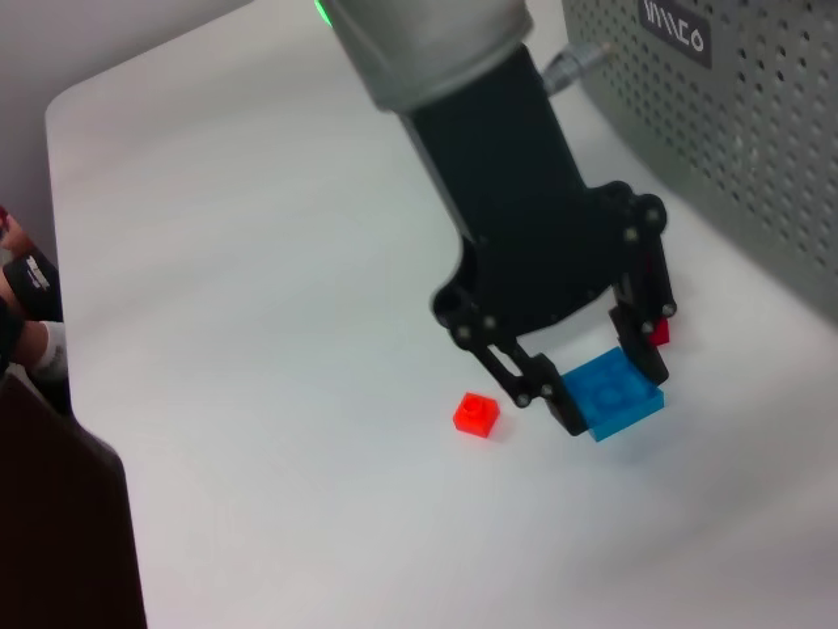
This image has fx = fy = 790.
(1) Right or left? Which way must the blue block located at <612, 393> be moved for it to appear horizontally centred in the photo?
Solution: left
(2) Which way, left or right, should the small red block located at <475, 416> be dragged across the image to reach the blue block located at <612, 393>?
Solution: right
(3) Can you tell me if the small red block located at <475, 416> is too wide for a gripper that opens to 0.7 cm? Reply YES or NO.
Solution: YES
